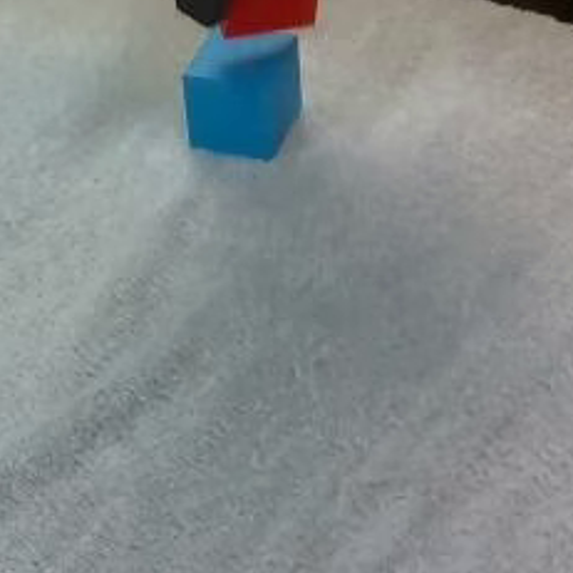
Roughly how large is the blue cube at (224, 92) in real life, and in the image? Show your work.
Physical size: about 5.0 cm
Edges: (183, 90), (300, 98)
Size in the image = sqrt((300 - 183)^2 + (98 - 90)^2) = 117 px
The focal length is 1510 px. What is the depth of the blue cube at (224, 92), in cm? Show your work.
Depth = focal length * physical size / size in the image = 1510 * 5.0 / 117 = 64.5 cm
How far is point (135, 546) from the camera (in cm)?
48.7
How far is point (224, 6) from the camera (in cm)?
58.2
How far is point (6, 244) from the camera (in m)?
0.600
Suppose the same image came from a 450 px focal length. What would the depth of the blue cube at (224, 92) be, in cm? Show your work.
Depth = focal length * physical size / size in the image = 450 * 5.0 / 117 = 19.2 cm
